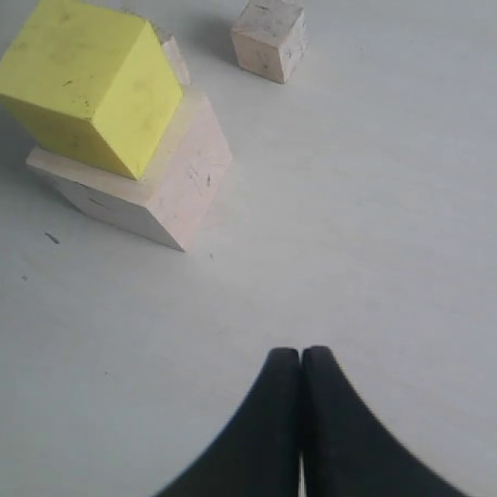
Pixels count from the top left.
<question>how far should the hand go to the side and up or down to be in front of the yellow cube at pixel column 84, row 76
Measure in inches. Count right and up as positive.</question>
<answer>[-3.8, +2.3]</answer>
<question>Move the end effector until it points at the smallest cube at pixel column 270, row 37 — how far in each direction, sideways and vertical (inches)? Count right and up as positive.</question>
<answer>[-0.6, +3.0]</answer>
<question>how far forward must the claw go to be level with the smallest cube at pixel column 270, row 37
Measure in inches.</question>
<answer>11.8</answer>
